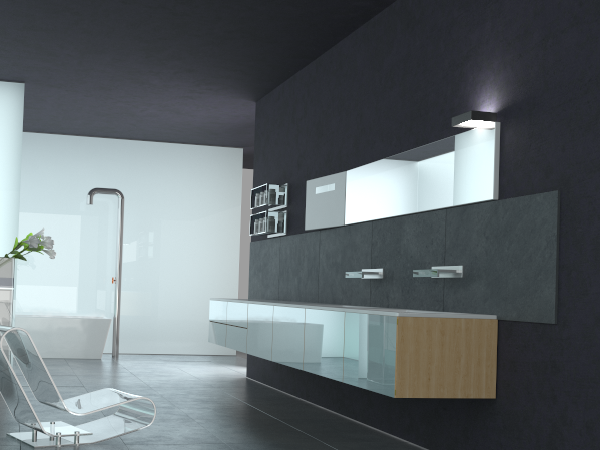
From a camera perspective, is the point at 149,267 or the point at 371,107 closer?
the point at 371,107

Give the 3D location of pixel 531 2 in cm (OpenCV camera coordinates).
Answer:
(149, -143, 594)

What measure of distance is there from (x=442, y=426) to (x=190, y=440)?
1935 millimetres

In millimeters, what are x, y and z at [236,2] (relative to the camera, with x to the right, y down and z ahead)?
(-576, -2006, 8111)

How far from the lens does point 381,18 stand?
830cm

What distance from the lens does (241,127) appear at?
46.8 feet

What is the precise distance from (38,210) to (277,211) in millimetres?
6068

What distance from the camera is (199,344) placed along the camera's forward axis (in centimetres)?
1577

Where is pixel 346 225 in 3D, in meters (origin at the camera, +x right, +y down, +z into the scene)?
(0.45, 0.00, 8.76)

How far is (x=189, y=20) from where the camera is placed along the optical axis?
341 inches

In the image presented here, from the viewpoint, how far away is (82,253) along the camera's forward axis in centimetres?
1522

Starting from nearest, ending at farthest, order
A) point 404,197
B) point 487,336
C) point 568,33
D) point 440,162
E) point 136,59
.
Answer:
point 568,33 < point 487,336 < point 440,162 < point 404,197 < point 136,59

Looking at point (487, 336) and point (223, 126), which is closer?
point (487, 336)

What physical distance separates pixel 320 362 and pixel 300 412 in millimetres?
1777

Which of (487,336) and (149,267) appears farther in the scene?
(149,267)

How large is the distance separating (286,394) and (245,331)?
4.21 ft

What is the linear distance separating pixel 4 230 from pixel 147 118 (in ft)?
11.0

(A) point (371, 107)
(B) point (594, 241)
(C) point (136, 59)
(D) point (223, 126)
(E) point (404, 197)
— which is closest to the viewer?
(B) point (594, 241)

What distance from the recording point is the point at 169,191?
1577 cm

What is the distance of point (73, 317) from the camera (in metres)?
14.8

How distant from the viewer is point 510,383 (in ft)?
19.3

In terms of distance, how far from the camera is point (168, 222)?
15.7 metres

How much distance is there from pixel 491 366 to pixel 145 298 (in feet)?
33.8
